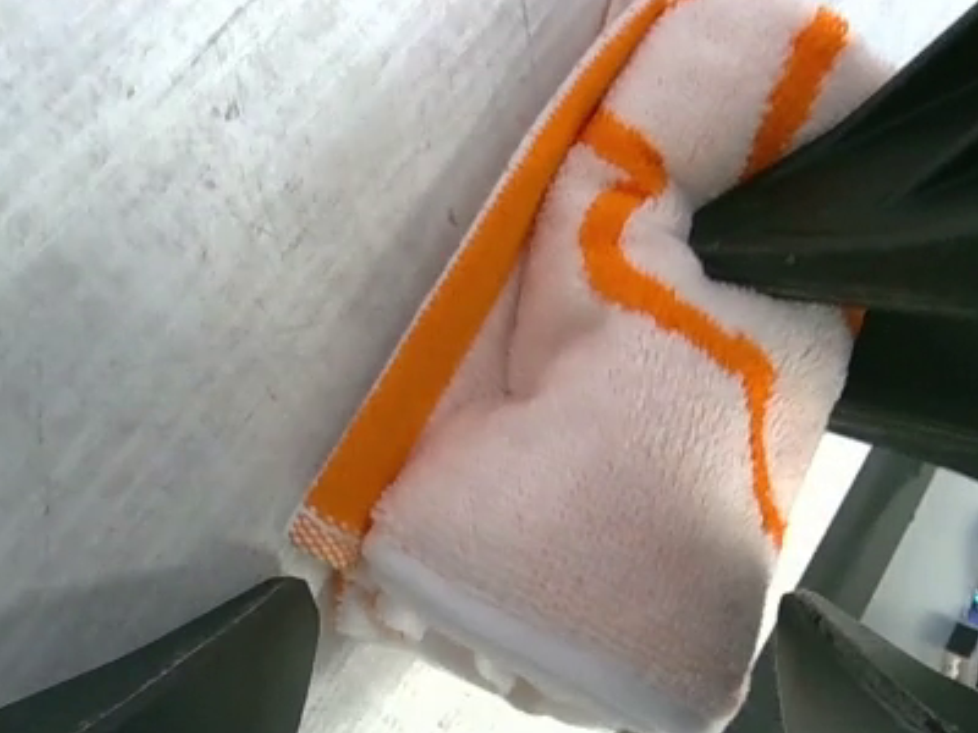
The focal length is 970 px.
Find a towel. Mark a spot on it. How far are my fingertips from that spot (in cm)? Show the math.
Where the fingertips would meet: pixel (539, 608), depth ≈ 14.9 cm
Towel: pixel (546, 509), depth ≈ 13.4 cm
Ahead = object depth − fingertip depth = 13.4 − 14.9 = -1.5 cm
Right of the fingertips ≈ 0.1 cm
Down from the fingertips ≈ -1.5 cm
Straight-line distance = √(ahead² + right² + down²) = √((-1.5)² + 0.1² + (-1.5)²) = 2.1 cm
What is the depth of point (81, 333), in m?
0.109
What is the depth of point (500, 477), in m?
0.136
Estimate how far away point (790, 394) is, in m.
0.150
